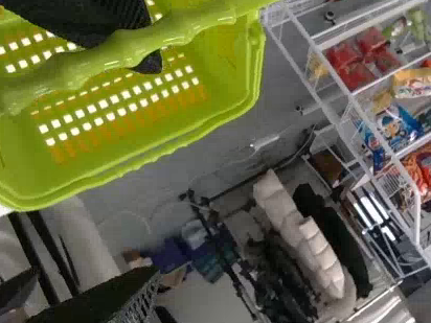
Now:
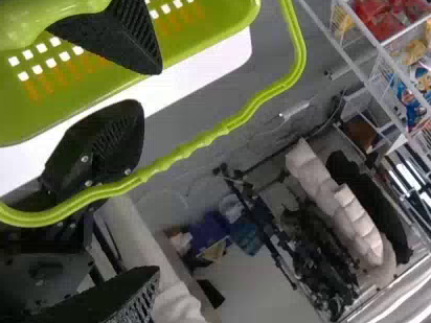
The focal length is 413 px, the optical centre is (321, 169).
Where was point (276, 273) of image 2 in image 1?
[237, 302]
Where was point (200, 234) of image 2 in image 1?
[160, 259]
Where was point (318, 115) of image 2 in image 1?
[288, 147]
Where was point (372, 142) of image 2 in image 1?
[339, 177]
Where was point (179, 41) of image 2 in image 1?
[184, 117]
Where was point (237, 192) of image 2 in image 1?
[202, 219]
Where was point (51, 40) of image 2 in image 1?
[76, 111]
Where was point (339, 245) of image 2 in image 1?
[301, 276]
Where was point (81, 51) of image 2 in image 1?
[100, 122]
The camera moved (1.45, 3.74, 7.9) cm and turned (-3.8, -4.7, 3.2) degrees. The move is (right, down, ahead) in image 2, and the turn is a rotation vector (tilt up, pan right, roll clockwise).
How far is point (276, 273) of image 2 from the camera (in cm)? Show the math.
In image 1: (237, 302)
Lens distortion: small
With the camera's turn undone = (237, 302) rotated by (3.8, 4.7, -3.2) degrees = (280, 274)
Shift in x = 280 - 276 = 4 px, too small to triangulate
Estimated depth ≈ 461.2 cm
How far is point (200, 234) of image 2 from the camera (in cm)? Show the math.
In image 1: (160, 259)
Lens distortion: small
With the camera's turn undone = (160, 259) rotated by (3.8, 4.7, -3.2) degrees = (204, 236)
Shift in x = 204 - 200 = 4 px, too small to triangulate
Estimated depth ≈ 399.0 cm
